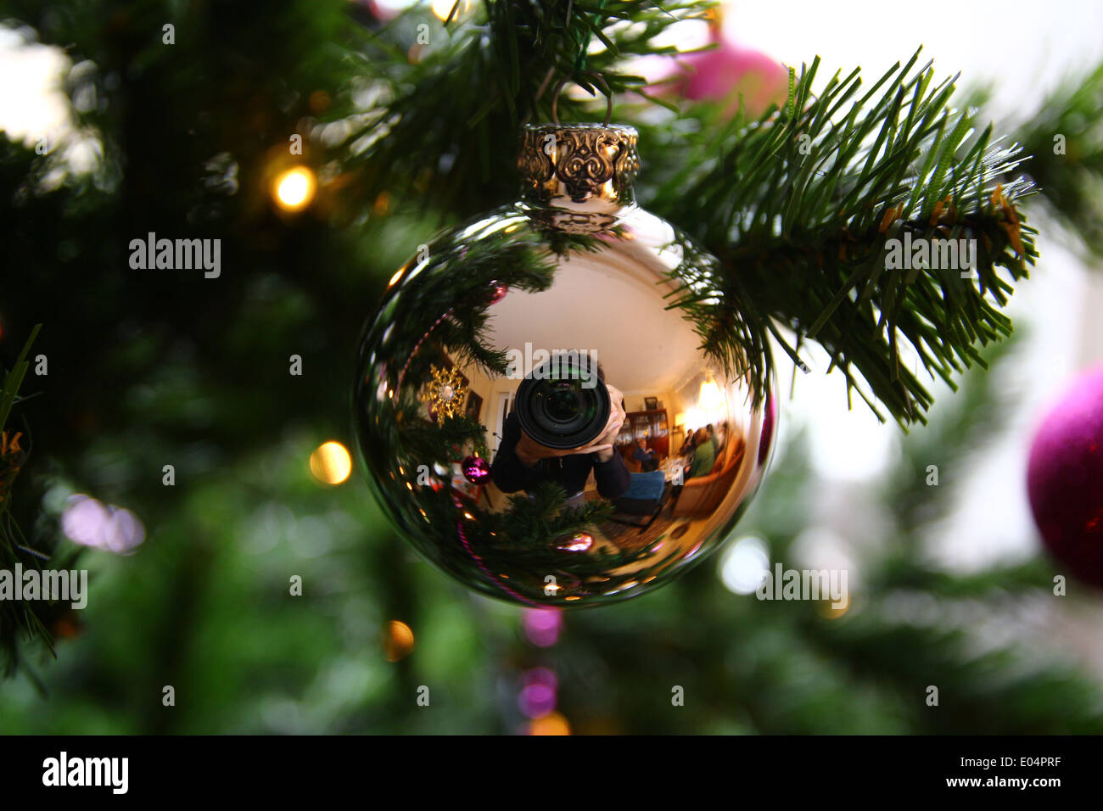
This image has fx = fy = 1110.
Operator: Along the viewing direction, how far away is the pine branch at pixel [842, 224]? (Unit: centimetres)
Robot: approx. 16.9 centimetres
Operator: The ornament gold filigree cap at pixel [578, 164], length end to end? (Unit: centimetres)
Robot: approx. 1.8 centimetres
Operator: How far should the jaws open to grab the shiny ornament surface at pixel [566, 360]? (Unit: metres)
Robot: approx. 0.058 metres
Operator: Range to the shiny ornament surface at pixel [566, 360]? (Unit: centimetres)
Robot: approx. 14.9 centimetres
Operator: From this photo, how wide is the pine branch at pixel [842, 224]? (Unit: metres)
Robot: approx. 0.048 metres
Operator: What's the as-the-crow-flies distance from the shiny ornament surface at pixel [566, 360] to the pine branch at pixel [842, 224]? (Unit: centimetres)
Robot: approx. 5.1 centimetres
